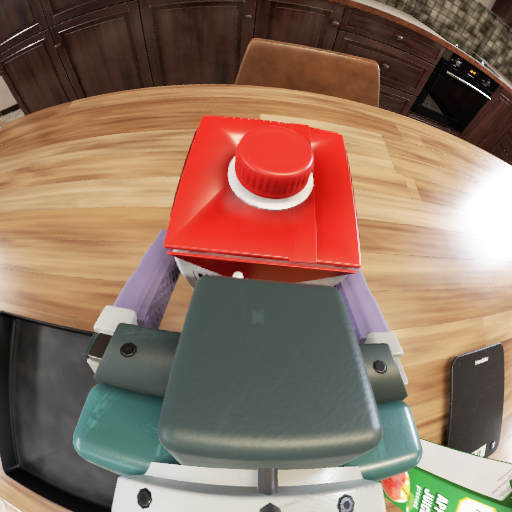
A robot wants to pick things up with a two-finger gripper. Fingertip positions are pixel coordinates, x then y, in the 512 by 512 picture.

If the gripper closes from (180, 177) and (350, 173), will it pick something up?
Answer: Yes

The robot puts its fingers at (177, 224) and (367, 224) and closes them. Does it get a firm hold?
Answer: No

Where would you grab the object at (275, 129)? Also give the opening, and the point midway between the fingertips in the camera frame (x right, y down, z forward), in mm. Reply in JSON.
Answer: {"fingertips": [[206, 160], [335, 185]], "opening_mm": 48, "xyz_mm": [6, -30, 86]}

